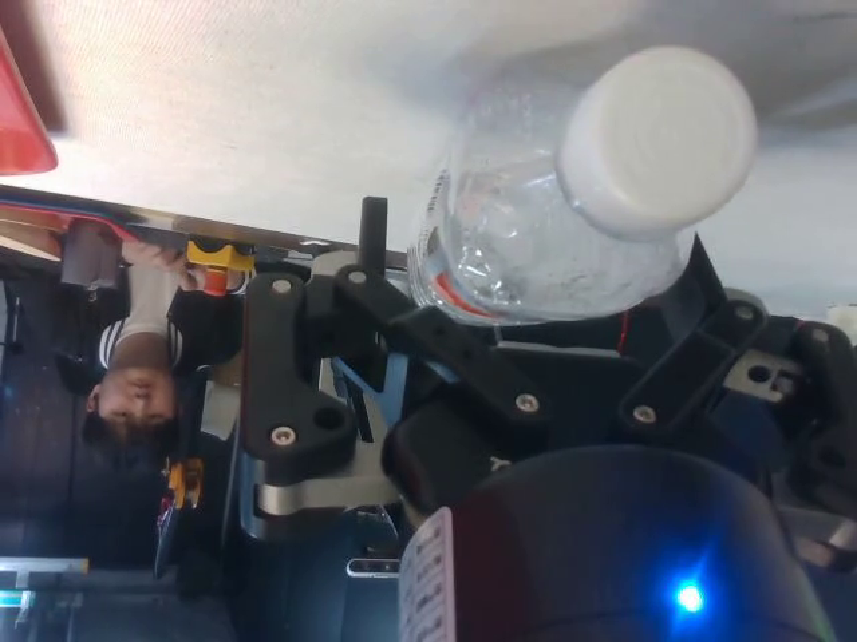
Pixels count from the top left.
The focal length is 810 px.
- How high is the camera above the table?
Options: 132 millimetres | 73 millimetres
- 73 millimetres
